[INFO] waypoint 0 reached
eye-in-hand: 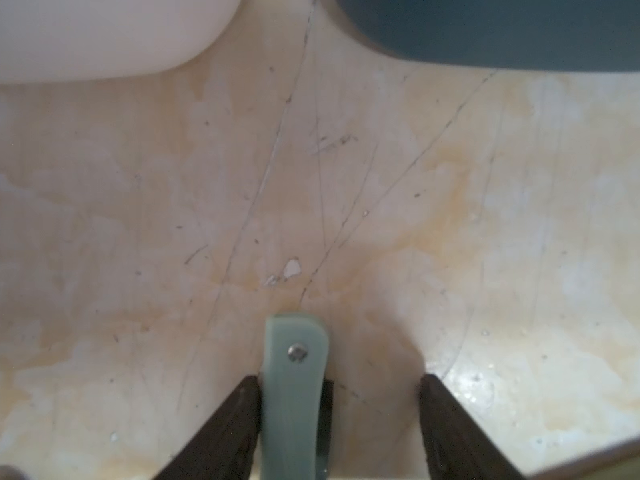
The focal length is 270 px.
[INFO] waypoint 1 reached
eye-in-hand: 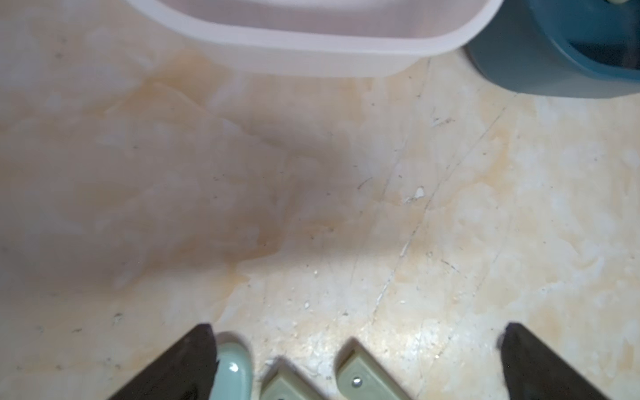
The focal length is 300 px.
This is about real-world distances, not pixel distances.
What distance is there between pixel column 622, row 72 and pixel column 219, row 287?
21.8 cm.
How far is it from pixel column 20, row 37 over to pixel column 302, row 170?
14.5 cm.
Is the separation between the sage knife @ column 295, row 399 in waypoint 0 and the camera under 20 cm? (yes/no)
Yes.
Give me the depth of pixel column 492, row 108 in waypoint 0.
9.1 cm.
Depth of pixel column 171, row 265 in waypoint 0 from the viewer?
10.2 cm.
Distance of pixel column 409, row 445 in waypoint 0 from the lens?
9.7 cm.
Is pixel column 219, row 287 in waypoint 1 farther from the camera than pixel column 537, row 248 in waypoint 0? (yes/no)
Yes.
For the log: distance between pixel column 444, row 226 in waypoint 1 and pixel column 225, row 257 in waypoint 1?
12.7 cm.
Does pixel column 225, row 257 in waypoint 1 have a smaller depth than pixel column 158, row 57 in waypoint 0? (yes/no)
No.
